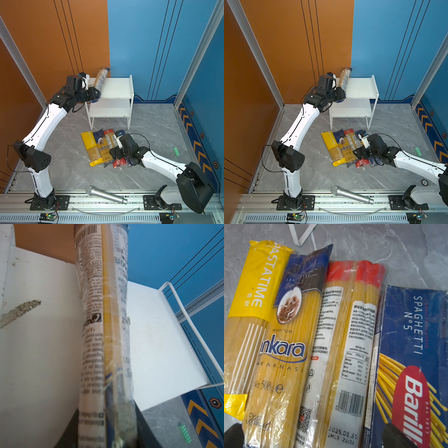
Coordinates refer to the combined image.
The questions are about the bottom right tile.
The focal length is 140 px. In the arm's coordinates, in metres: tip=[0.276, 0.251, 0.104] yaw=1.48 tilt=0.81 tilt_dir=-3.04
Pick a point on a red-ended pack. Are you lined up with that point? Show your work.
Red-ended pack: pixel (348, 357)
Where the gripper would land if lowered straight down: (324, 419)
Offset right in the picture ~ 0.029 m
Offset up in the picture ~ 0.060 m
Picture right, in the arm's axes = (cos(yaw), sin(yaw)) = (cos(1.48), sin(1.48)) = (0.091, 0.996)
Picture up, in the arm's axes = (-sin(yaw), cos(yaw)) = (-0.996, 0.091)
Move = offset right * picture right + offset up * picture up = 0.029 * (0.091, 0.996) + 0.060 * (-0.996, 0.091) = (-0.057, 0.034) m
Target = tip + move = (0.276, 0.251) + (-0.057, 0.034) = (0.219, 0.285) m
Distance to move = sqrt((-0.057)**2 + 0.034**2) = 0.066 m
Lined up (within 0.02 m)? 0.066 >= 0.02, so no
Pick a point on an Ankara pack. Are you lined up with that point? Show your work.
Ankara pack: pixel (285, 357)
Where the gripper would land if lowered straight down: (324, 419)
Offset right in the picture ~ -0.043 m
Offset up in the picture ~ 0.062 m
Picture right, in the arm's axes = (cos(yaw), sin(yaw)) = (cos(1.48), sin(1.48)) = (0.091, 0.996)
Picture up, in the arm's axes = (-sin(yaw), cos(yaw)) = (-0.996, 0.091)
Move = offset right * picture right + offset up * picture up = -0.043 * (0.091, 0.996) + 0.062 * (-0.996, 0.091) = (-0.066, -0.037) m
Target = tip + move = (0.276, 0.251) + (-0.066, -0.037) = (0.210, 0.214) m
Distance to move = sqrt((-0.066)**2 + (-0.037)**2) = 0.076 m
Lined up (within 0.02 m)? 0.076 >= 0.02, so no
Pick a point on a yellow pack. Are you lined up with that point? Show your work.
Yellow pack: pixel (245, 334)
Where the gripper would land if lowered straight down: (324, 419)
Offset right in the picture ~ -0.103 m
Offset up in the picture ~ 0.096 m
Picture right, in the arm's axes = (cos(yaw), sin(yaw)) = (cos(1.48), sin(1.48)) = (0.091, 0.996)
Picture up, in the arm's axes = (-sin(yaw), cos(yaw)) = (-0.996, 0.091)
Move = offset right * picture right + offset up * picture up = -0.103 * (0.091, 0.996) + 0.096 * (-0.996, 0.091) = (-0.105, -0.094) m
Target = tip + move = (0.276, 0.251) + (-0.105, -0.094) = (0.171, 0.157) m
Distance to move = sqrt((-0.105)**2 + (-0.094)**2) = 0.141 m
Lined up (within 0.02 m)? 0.141 >= 0.02, so no
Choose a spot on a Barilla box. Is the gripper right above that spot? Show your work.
Barilla box: pixel (414, 348)
Where the gripper would land if lowered straight down: (324, 419)
Offset right in the picture ~ 0.096 m
Offset up in the picture ~ 0.064 m
Picture right, in the arm's axes = (cos(yaw), sin(yaw)) = (cos(1.48), sin(1.48)) = (0.091, 0.996)
Picture up, in the arm's axes = (-sin(yaw), cos(yaw)) = (-0.996, 0.091)
Move = offset right * picture right + offset up * picture up = 0.096 * (0.091, 0.996) + 0.064 * (-0.996, 0.091) = (-0.055, 0.101) m
Target = tip + move = (0.276, 0.251) + (-0.055, 0.101) = (0.221, 0.352) m
Distance to move = sqrt((-0.055)**2 + 0.101**2) = 0.115 m
Lined up (within 0.02 m)? 0.115 >= 0.02, so no
